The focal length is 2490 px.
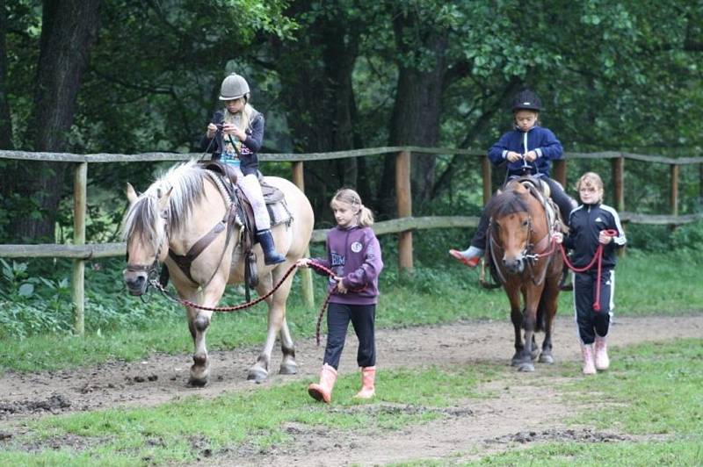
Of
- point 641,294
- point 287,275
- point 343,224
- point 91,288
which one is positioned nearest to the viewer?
point 343,224

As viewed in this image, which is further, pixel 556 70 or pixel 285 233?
pixel 556 70

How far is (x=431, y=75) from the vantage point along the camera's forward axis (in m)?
35.2

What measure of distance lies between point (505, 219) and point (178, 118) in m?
12.3

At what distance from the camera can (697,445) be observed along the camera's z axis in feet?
44.1

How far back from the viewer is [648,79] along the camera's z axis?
38.0 m

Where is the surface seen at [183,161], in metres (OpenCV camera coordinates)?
(-1.64, -0.71, 24.25)

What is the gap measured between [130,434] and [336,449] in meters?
1.21

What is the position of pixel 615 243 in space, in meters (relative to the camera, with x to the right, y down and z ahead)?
(2.16, 0.08, 20.33)

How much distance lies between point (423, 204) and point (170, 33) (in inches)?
226

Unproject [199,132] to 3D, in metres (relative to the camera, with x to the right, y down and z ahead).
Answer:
(-1.98, -1.33, 32.53)

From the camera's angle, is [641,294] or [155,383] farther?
[641,294]

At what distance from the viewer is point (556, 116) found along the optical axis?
126ft

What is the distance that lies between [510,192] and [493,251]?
746 millimetres

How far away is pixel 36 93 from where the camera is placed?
2706 cm

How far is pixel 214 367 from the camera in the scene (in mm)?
20797

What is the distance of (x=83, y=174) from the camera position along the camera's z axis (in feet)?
73.6

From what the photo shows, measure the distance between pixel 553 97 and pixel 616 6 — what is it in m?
8.43

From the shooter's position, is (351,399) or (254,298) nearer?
(351,399)

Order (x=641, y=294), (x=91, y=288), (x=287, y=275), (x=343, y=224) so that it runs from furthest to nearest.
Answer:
(x=641, y=294) > (x=91, y=288) > (x=287, y=275) > (x=343, y=224)

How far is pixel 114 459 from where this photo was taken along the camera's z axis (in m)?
12.9

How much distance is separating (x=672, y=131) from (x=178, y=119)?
11740mm

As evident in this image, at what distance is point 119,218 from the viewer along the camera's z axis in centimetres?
2822
